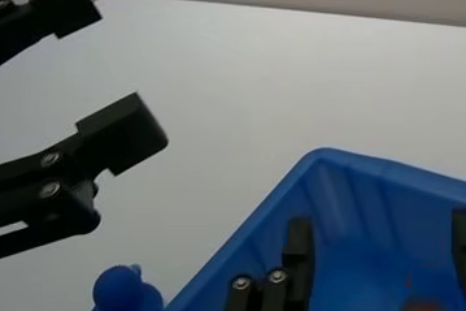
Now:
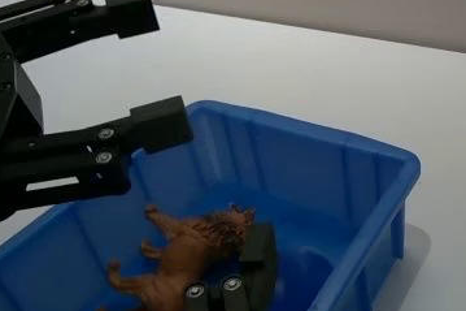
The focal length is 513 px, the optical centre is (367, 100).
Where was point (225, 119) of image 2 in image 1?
[349, 172]
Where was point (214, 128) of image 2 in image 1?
[337, 182]
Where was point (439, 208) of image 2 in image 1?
out of view
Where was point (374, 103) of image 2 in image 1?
out of view
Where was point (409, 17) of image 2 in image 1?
out of view
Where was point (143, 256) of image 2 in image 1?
out of view
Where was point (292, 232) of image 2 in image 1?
out of view
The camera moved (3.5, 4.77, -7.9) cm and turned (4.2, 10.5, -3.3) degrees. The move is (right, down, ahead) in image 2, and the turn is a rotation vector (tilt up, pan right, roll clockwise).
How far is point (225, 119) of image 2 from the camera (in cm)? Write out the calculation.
In image 1: (349, 172)
Lens distortion: small
With the camera's turn undone = (349, 172) rotated by (-4.2, -10.5, 3.3) degrees = (247, 209)
Shift in y = 209 - 119 = 90 px
Pixels from centre = 209 - 100 = 109 px
Depth = (focal length * move down - pixels from centre * move ahead) / shift = (513 * 4.77 - 109 * (-7.9)) / 90 = (2447.01 - (-861.1)) / 90 = 3308.11 / 90 = 36.8 cm
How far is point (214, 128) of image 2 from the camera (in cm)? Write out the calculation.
In image 1: (337, 182)
Lens distortion: small
With the camera's turn undone = (337, 182) rotated by (-4.2, -10.5, 3.3) degrees = (233, 219)
Shift in y = 219 - 128 = 91 px
Pixels from centre = 219 - 100 = 119 px
Depth = (focal length * move down - pixels from centre * move ahead) / shift = (513 * 4.77 - 119 * (-7.9)) / 91 = (2447.01 - (-940.1)) / 91 = 3387.11 / 91 = 37.2 cm
